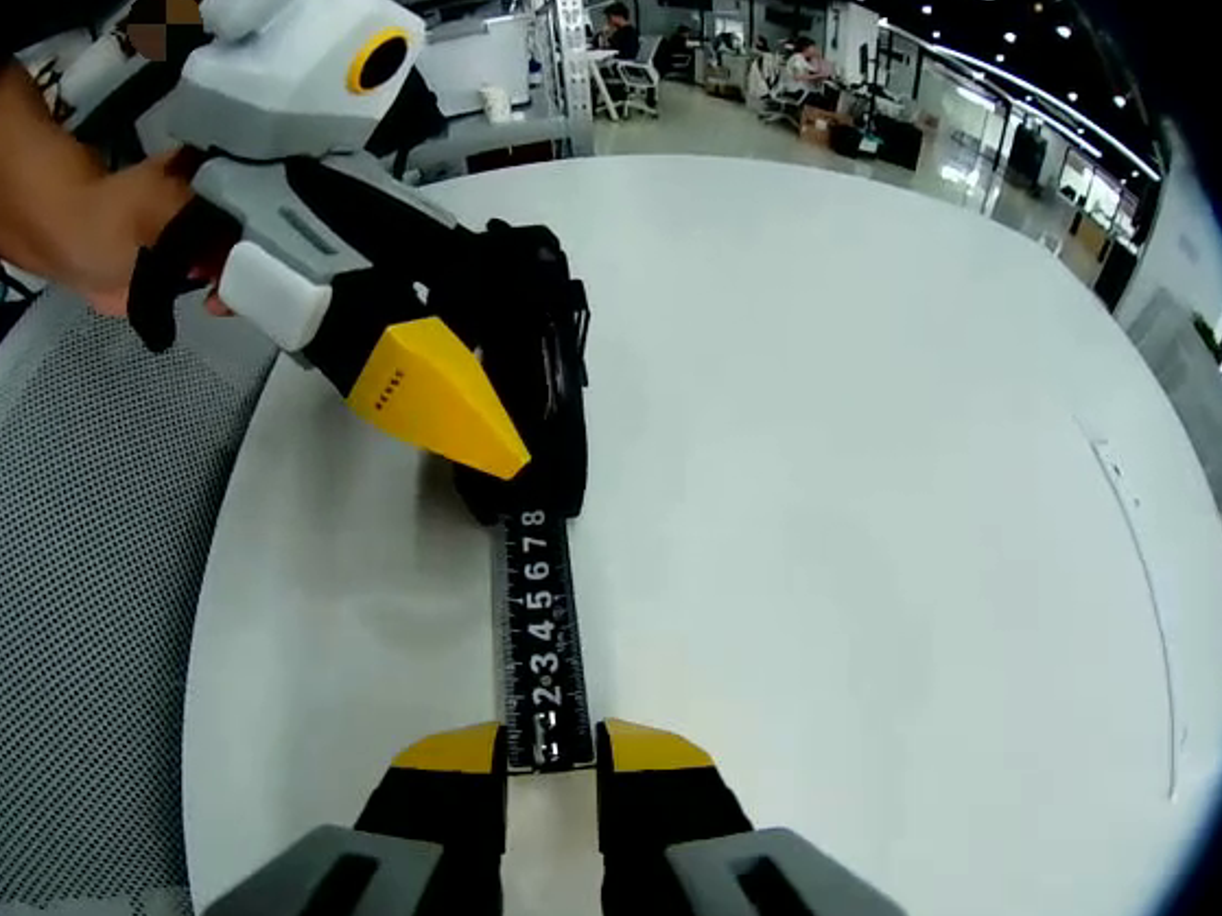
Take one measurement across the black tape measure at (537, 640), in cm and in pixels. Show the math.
Real span ≈ 2.2 cm
Opposite edges: (501, 644), (577, 637)
Span in the image = √((577 - 501)² + (644 - 637)²) = 76 px
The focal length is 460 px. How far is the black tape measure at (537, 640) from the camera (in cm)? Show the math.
Depth = focal length × real span / span in the image = 460 × 2.2 / 76 = 13.3 cm
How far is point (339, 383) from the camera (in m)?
0.111
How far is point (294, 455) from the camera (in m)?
0.204
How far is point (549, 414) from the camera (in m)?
0.137
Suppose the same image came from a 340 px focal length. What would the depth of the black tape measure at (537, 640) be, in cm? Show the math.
Depth = focal length × real span / span in the image = 340 × 2.2 / 76 = 9.8 cm
